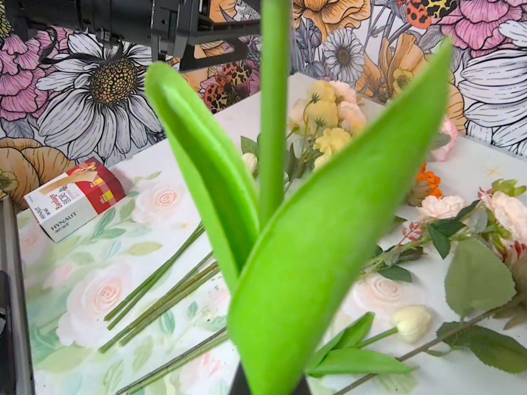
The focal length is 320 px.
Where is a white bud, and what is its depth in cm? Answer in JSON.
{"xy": [411, 319], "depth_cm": 33.4}
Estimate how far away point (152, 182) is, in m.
0.59
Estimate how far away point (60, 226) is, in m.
0.51
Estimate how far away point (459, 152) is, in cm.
53.0
